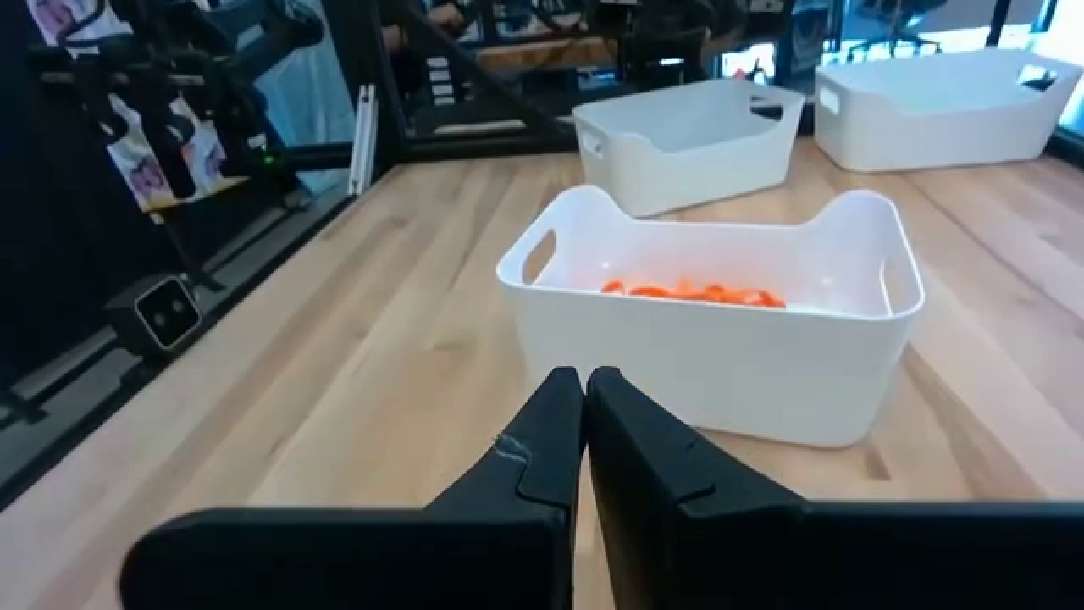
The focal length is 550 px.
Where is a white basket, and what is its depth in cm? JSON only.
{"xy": [773, 373], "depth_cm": 24.6}
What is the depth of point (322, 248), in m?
0.549
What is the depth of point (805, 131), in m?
0.655
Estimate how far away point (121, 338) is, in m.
0.382
